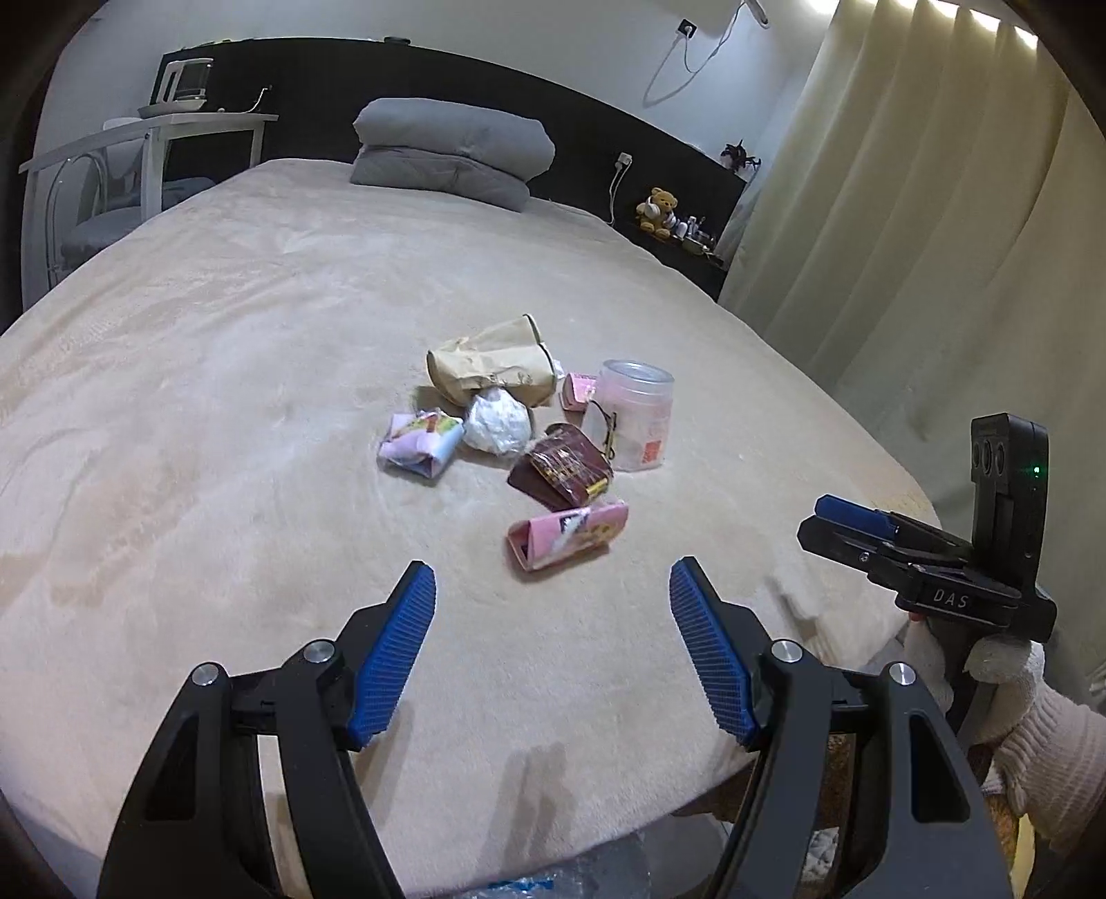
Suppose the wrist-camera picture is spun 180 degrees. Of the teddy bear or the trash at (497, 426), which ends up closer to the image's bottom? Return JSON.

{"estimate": "the teddy bear"}

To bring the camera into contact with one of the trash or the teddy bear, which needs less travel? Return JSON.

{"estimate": "the trash"}

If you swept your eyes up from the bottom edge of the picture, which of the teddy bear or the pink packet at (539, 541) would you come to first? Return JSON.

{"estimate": "the pink packet"}

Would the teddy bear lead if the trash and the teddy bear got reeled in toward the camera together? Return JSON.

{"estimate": "no"}

